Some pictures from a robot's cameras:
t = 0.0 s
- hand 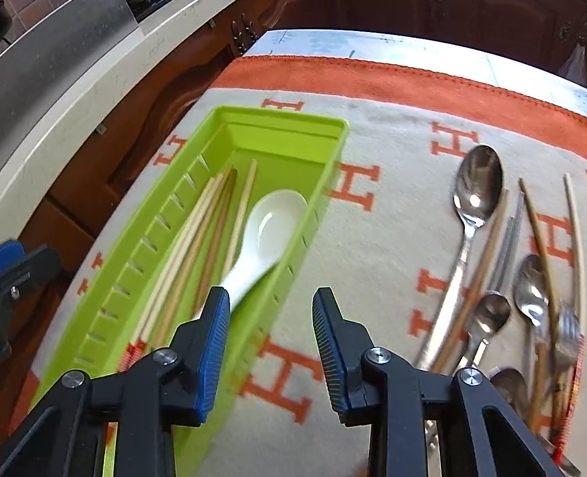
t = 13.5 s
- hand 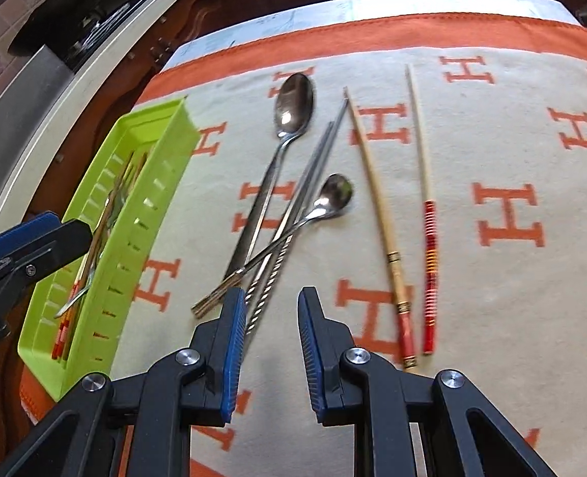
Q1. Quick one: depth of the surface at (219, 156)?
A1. 279mm.

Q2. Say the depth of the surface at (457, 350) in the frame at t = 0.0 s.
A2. 162mm.

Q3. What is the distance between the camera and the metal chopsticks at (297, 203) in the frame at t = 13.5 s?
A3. 223mm.

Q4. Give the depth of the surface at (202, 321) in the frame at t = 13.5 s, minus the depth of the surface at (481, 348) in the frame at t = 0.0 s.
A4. 54mm.

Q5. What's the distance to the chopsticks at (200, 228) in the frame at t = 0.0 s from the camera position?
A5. 231mm.

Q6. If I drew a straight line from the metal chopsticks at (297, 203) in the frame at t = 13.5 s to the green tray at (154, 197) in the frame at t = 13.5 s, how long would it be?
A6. 130mm.

